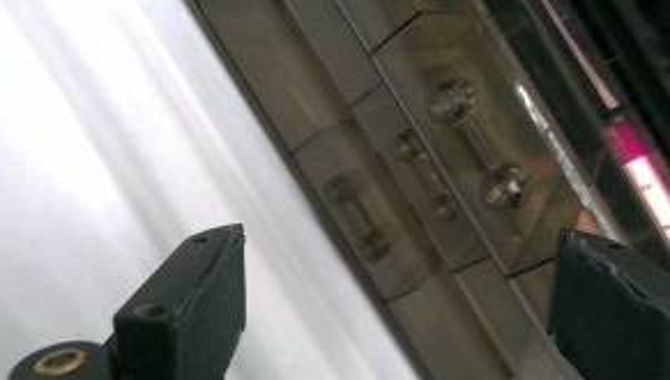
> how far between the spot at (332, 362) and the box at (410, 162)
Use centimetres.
7.7
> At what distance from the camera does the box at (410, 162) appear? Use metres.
0.177
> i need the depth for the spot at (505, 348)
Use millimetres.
179
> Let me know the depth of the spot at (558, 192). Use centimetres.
15.5
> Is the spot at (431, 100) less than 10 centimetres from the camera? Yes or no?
no
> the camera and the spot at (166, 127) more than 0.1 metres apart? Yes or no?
yes
